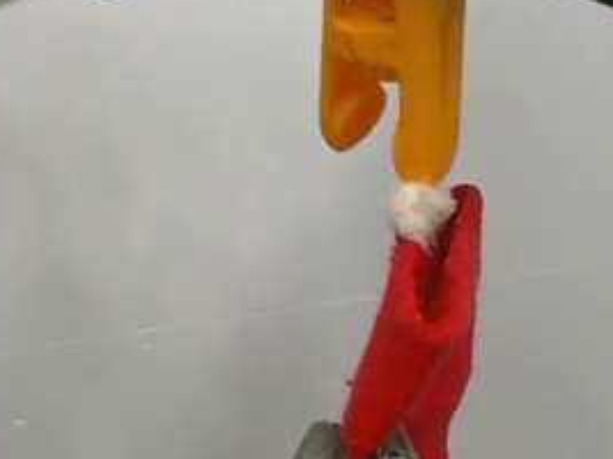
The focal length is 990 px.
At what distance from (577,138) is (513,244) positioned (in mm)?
80

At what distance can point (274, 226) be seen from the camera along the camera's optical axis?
55.7 cm

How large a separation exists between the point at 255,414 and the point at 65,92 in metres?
0.209

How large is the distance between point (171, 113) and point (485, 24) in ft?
0.654

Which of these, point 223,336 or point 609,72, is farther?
point 609,72

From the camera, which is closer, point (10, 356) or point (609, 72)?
point (10, 356)

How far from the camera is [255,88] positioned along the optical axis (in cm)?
53.7

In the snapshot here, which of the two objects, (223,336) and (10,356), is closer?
(10,356)

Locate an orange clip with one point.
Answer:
(389, 33)

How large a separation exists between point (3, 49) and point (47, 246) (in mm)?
96

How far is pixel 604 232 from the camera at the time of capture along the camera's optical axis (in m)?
0.666

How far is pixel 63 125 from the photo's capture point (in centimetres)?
49.7

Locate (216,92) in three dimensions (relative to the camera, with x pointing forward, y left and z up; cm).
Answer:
(52.8, 4.5, 7.0)

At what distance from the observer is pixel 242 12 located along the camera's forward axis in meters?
0.525

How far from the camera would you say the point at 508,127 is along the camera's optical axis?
2.013ft

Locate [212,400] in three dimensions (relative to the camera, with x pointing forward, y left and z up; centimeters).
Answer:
(56.1, 5.3, -9.7)

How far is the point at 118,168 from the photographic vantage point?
0.513 meters

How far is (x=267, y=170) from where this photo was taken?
1.802ft
